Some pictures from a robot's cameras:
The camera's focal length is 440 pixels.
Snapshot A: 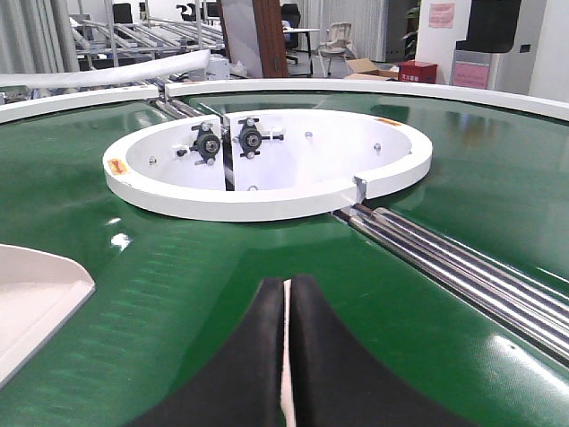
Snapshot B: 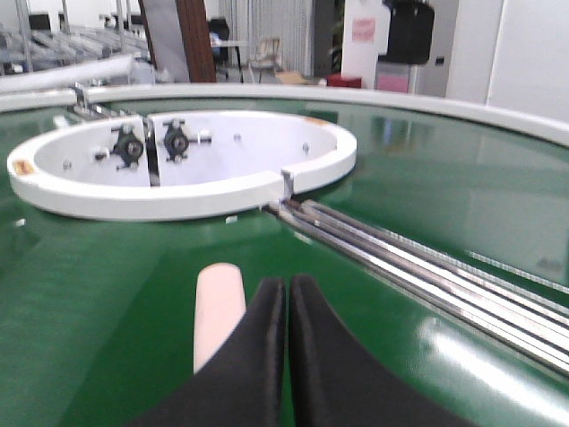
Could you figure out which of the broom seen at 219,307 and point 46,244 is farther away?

point 46,244

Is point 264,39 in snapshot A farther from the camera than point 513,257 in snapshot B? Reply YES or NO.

YES

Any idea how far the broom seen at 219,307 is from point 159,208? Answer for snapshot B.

29.9 cm

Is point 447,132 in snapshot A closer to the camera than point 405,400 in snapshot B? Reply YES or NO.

NO

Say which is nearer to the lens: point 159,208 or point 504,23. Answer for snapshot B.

point 159,208

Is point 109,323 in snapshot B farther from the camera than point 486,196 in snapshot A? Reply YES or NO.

NO

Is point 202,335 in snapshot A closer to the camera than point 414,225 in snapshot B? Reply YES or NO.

YES

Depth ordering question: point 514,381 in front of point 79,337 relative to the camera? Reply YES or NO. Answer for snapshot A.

YES

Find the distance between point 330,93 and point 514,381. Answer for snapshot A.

137.1 cm

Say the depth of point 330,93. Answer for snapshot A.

162.1 cm

